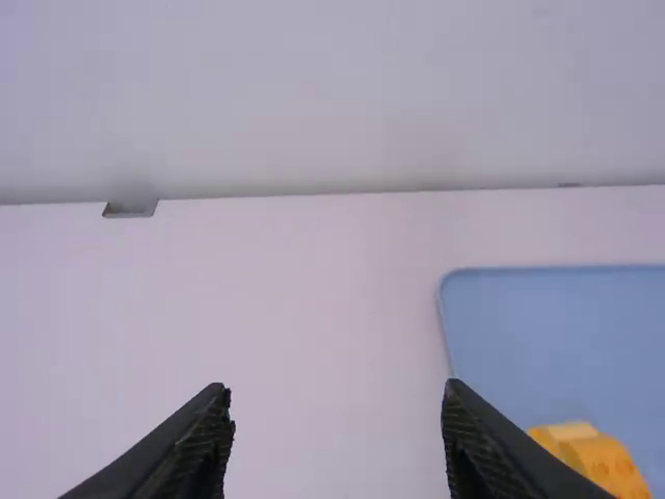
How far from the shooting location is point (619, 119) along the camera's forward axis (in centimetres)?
48.7

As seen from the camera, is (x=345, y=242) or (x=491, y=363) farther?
(x=345, y=242)

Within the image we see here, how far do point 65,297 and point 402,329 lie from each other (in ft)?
1.15

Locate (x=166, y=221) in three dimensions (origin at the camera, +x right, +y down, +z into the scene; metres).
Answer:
(-0.206, -0.040, 0.500)

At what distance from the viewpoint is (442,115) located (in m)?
0.48

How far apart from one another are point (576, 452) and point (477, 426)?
0.825 ft

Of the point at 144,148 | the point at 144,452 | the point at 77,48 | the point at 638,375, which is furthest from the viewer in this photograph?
the point at 144,148

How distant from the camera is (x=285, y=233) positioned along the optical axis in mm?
484

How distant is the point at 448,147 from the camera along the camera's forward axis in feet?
1.67

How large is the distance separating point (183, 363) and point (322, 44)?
0.34 m

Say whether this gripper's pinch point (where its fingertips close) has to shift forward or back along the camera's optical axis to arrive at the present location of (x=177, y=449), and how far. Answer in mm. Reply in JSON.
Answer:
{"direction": "back", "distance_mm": 29}

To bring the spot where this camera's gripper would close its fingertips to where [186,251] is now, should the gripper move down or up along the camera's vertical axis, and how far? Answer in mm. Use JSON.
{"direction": "up", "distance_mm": 39}

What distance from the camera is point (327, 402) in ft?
1.13

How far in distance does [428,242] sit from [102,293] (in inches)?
14.17

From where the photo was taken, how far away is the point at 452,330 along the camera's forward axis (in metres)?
0.39

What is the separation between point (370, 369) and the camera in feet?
1.20

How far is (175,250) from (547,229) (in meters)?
0.44

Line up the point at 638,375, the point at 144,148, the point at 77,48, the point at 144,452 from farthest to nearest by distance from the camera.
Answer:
the point at 144,148, the point at 77,48, the point at 638,375, the point at 144,452

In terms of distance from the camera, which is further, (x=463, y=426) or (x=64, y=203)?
(x=64, y=203)

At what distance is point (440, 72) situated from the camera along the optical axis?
443 mm

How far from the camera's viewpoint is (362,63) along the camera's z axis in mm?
436

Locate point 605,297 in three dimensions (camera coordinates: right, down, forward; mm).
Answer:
(275, 44, 410)

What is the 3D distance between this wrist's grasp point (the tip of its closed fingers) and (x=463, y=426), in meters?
0.03

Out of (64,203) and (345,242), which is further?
(64,203)

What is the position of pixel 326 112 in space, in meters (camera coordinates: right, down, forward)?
(-0.008, -0.165, 0.475)

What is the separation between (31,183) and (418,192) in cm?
51.1

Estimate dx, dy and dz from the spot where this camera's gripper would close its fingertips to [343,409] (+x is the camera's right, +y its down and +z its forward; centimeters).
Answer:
(0.7, 9.5, 24.7)
